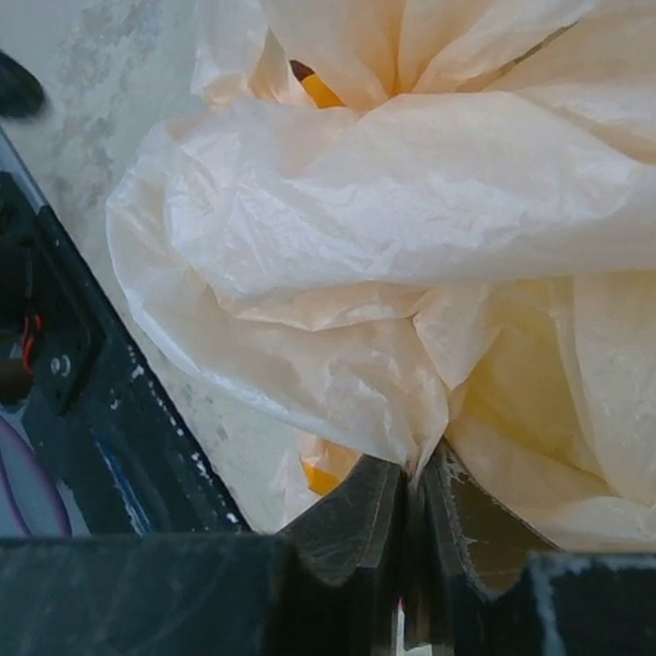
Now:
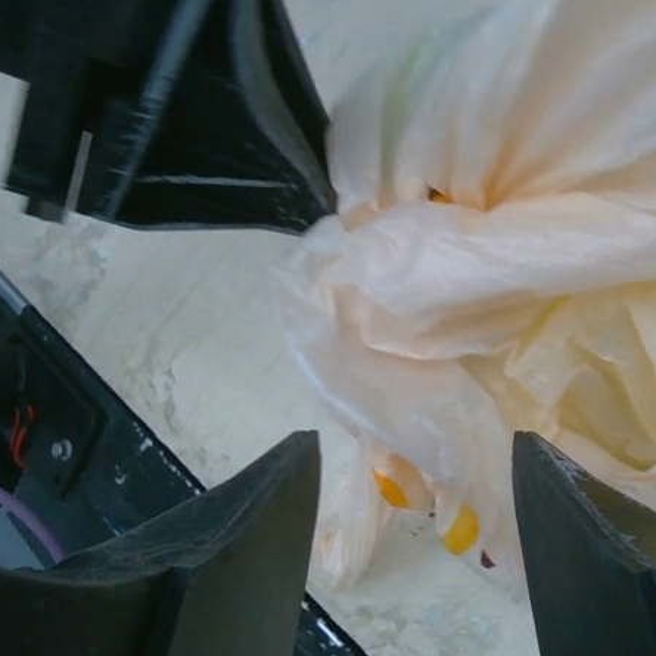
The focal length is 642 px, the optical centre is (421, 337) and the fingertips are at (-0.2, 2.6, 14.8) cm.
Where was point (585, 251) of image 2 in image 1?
[489, 224]
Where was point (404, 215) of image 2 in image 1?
[228, 126]
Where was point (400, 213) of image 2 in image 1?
[228, 118]
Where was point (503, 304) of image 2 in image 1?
[372, 287]
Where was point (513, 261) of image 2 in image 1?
[364, 234]
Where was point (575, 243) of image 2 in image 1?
[471, 208]
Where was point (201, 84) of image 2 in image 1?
out of view
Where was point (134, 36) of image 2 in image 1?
out of view
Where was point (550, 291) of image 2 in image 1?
[432, 283]
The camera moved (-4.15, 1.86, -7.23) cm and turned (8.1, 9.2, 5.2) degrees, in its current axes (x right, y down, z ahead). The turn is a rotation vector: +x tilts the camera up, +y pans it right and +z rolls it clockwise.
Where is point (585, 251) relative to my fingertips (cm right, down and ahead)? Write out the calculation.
Same point in image 1: (489, 224)
Lens distortion: small
Without the rotation = (489, 224) rotated by (-8.1, -9.2, -5.2) degrees = (379, 315)
Disparity in x = 379 - 585 = -206 px
Pixels from centre = 379 - 421 = -42 px
Depth = (focal length * move right - pixels from centre * move ahead) / disparity = (642 * (-4.15) - (-42) * (-7.23)) / (-206) = (-2664.3 - 303.66) / (-206) = -2967.96 / (-206) = 14.4 cm
Right of the camera = (x - centre x) * depth / focal length = (585 - 421) * 14.4 / 642 = 3.7 cm
Down from the camera = (y - centre y) * depth / focal length = (251 - 337) * 14.4 / 642 = -1.9 cm
From the fingertips = (right, down, depth) - fingertips = (3.7, -1.9, 14.4) - (-0.2, 2.6, 14.8) = (3.9, -4.5, -0.4) cm
Is that point where the fingertips would close? no
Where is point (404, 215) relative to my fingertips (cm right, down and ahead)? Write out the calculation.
Same point in image 1: (228, 126)
Lens distortion: small
Without the rotation = (228, 126) rotated by (-8.1, -9.2, -5.2) degrees = (103, 236)
Disparity in x = 103 - 404 = -301 px
Pixels from centre = 103 - 421 = -318 px
Depth = (focal length * move right - pixels from centre * move ahead) / disparity = (642 * (-4.15) - (-318) * (-7.23)) / (-301) = (-2664.3 - 2299.14) / (-301) = -4963.44 / (-301) = 16.5 cm
Right of the camera = (x - centre x) * depth / focal length = (404 - 421) * 16.5 / 642 = -0.4 cm
Down from the camera = (y - centre y) * depth / focal length = (215 - 337) * 16.5 / 642 = -3.1 cm
From the fingertips = (right, down, depth) - fingertips = (-0.4, -3.1, 16.5) - (-0.2, 2.6, 14.8) = (-0.2, -5.7, 1.7) cm
Is that point where the fingertips would close? no
